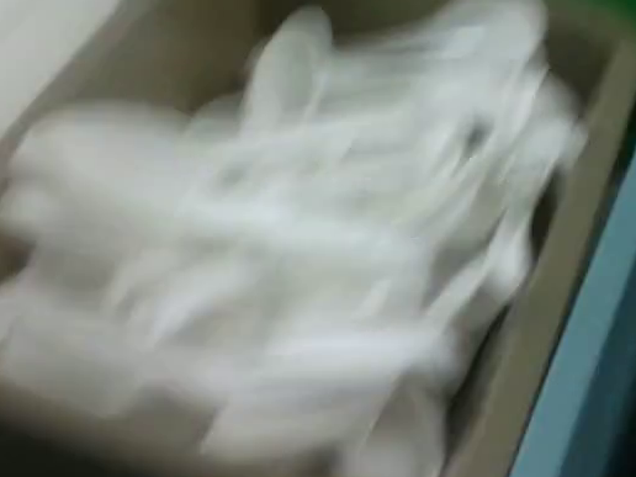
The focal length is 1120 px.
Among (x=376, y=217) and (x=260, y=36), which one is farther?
(x=260, y=36)

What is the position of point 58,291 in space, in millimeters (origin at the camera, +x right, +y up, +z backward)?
(-97, -20, -430)

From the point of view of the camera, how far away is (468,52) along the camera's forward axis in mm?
507

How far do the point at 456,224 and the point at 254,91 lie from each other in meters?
0.12

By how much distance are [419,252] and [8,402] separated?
0.16m

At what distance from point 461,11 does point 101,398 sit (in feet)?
0.80

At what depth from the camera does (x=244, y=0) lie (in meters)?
0.56

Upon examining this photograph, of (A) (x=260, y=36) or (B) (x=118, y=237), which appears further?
(A) (x=260, y=36)

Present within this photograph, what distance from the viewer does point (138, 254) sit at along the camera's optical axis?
42.3 centimetres

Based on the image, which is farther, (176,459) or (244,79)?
(244,79)

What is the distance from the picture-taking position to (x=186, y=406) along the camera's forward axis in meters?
0.40

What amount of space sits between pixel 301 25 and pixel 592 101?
0.14 m

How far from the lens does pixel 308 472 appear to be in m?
0.39

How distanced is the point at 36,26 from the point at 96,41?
0.087 ft

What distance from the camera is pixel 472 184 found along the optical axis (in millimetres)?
458

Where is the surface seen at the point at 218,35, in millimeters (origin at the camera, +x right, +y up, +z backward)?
(-49, 101, -561)

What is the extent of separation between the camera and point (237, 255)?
42.9 centimetres

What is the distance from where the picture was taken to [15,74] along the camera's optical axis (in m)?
0.49

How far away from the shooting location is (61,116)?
1.535ft

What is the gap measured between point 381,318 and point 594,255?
9.1 cm

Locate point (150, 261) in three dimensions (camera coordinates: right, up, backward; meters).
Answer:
(-0.062, -0.009, -0.422)
